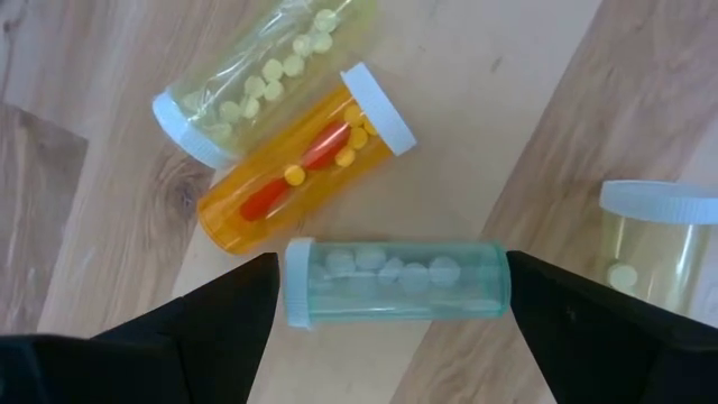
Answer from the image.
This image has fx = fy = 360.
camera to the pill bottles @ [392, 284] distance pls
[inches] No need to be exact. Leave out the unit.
4
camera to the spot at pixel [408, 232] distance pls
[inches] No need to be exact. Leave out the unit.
5
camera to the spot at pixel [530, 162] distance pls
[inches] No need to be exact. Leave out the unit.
4
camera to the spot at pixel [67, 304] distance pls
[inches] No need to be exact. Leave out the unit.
5
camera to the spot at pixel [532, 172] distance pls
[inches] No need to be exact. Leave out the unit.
4
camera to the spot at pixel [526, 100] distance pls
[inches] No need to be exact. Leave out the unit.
4
